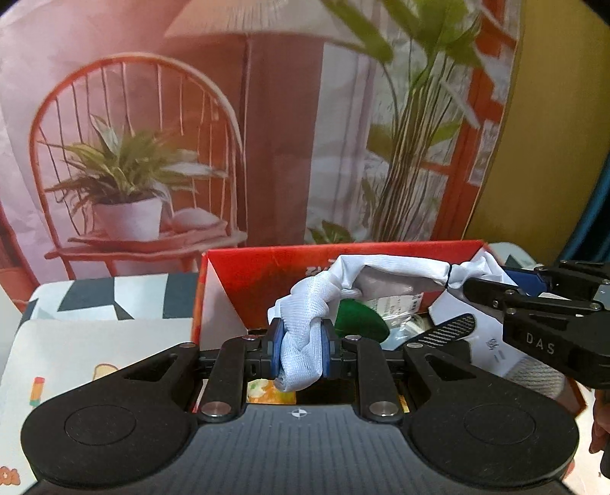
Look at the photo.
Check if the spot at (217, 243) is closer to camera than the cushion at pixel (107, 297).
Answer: No.
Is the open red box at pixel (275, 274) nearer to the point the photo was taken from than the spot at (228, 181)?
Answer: Yes.
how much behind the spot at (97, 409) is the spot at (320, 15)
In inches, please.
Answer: 9.0
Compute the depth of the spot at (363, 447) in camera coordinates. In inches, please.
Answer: 1.8
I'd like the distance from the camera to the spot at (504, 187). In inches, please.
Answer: 18.9
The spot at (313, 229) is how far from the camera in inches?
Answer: 20.5
